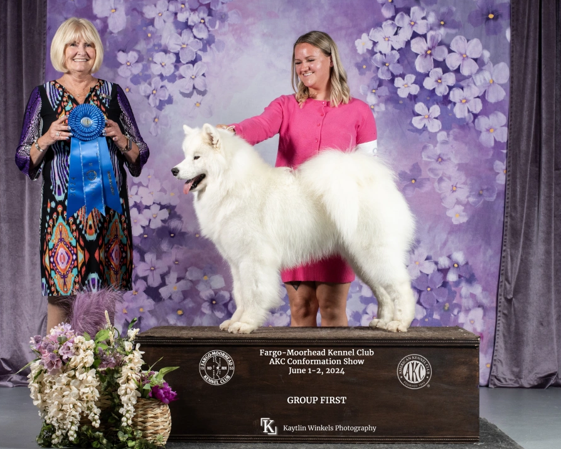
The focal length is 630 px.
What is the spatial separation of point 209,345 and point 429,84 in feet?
9.34

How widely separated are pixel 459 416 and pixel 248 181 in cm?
148

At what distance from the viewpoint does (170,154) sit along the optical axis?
4.78m

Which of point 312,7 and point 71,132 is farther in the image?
point 312,7

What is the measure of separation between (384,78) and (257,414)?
2.84m

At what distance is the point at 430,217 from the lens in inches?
189

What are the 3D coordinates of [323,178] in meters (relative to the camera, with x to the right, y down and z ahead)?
(0.21, -0.22, 3.05)

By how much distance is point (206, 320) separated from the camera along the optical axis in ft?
15.6

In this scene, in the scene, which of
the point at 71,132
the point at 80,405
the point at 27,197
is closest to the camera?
the point at 80,405

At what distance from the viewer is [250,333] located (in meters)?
3.03

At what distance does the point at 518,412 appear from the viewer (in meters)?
3.88

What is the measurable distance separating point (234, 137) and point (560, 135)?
9.22 feet

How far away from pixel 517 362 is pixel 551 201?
1.23 metres

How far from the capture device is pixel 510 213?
4730 mm

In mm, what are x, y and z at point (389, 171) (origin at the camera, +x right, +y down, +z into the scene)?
(556, -272, 3241)

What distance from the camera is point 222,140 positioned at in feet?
10.1

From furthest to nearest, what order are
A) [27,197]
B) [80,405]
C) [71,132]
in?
[27,197], [71,132], [80,405]

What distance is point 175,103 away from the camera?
15.7ft

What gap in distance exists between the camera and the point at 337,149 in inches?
125

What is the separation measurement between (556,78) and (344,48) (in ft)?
5.28

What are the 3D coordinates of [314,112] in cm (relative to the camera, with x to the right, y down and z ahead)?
(19, -62, 351)

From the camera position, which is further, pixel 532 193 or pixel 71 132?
pixel 532 193
